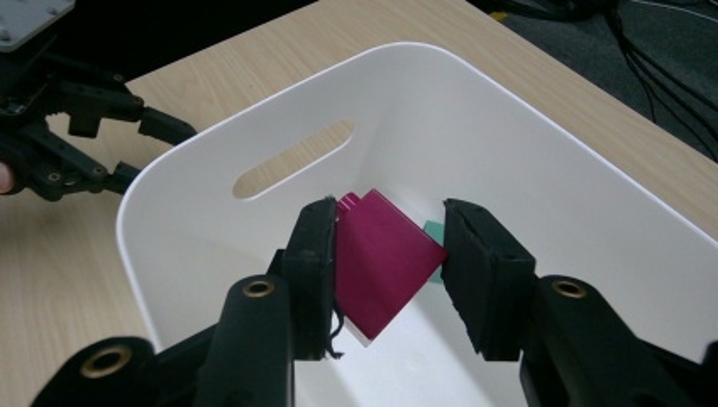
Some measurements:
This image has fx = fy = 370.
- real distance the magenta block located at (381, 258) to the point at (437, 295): 18.8 cm
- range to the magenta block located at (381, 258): 10.0 cm
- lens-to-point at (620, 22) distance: 143.4 cm
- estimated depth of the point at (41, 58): 23.3 cm
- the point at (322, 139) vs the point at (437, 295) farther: the point at (322, 139)
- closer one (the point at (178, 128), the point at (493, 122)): the point at (493, 122)
